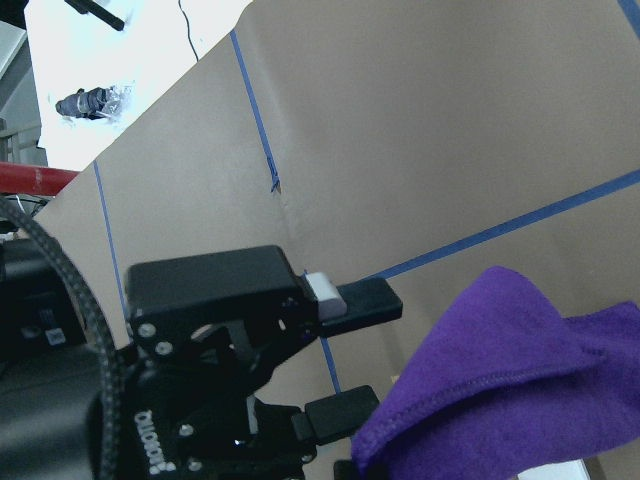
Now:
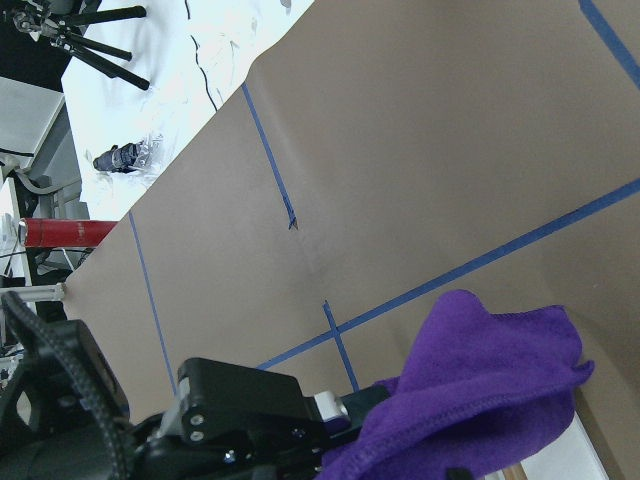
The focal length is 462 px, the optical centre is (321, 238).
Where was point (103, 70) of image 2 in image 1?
[74, 4]
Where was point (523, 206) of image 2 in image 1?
[525, 186]
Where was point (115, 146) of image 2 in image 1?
[81, 90]
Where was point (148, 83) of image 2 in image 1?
[123, 23]
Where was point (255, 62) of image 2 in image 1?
[247, 8]
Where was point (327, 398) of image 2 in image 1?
moved
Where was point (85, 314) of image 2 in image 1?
hidden
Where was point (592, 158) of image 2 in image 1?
[602, 141]
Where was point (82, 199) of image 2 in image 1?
[40, 144]
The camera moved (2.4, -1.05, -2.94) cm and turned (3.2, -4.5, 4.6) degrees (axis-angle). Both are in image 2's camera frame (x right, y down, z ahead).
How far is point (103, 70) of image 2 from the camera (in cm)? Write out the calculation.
Same point in image 1: (74, 4)
Lens distortion: small
With the camera's turn undone = (74, 4) rotated by (-3.2, 4.5, -4.6) degrees = (109, 61)
Parallax in y = 61 - 70 = -9 px, too small to triangulate
Estimated depth ≈ 107.3 cm
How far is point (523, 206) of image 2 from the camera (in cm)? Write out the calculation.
Same point in image 1: (525, 186)
Lens distortion: small
With the camera's turn undone = (525, 186) rotated by (-3.2, 4.5, -4.6) degrees = (565, 192)
Parallax in x = 565 - 523 = 42 px
Pixels from centre = 565 - 321 = 244 px
Depth = (focal length · move right - pixels from centre · move ahead) / parallax = (462 · 2.4 - 244 · (-2.94)) / 42 = (1108.8 - (-717.36)) / 42 = 1826.16 / 42 = 43.5 cm
